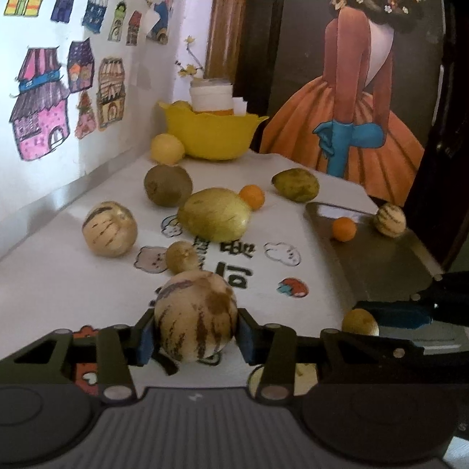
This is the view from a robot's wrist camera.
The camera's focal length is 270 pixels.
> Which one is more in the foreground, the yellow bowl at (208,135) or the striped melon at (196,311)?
The striped melon.
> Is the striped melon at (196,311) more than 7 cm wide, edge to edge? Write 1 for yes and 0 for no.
0
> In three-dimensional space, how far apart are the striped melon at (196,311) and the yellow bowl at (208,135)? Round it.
39 cm.
